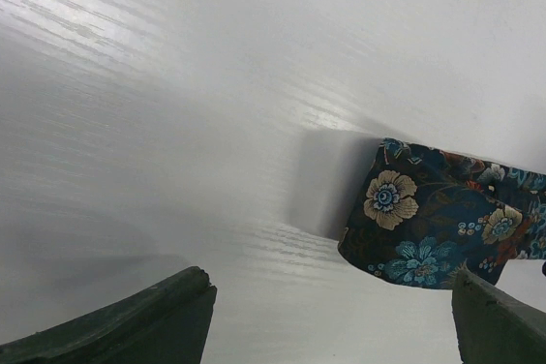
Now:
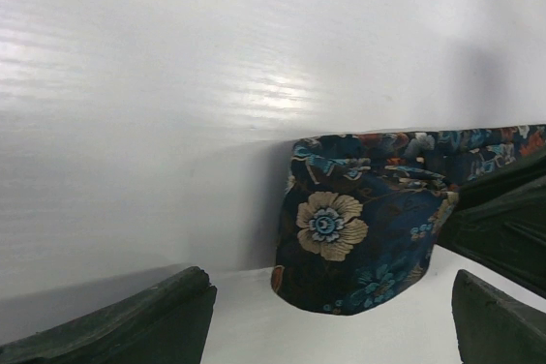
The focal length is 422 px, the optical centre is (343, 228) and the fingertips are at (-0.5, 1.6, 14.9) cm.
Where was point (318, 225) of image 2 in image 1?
[380, 196]
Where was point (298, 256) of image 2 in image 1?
[360, 220]
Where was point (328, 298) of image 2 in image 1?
[373, 260]
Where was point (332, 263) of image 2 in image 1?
[383, 230]
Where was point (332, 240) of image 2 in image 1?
[387, 210]
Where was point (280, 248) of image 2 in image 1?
[350, 215]
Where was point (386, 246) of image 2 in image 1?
[432, 230]
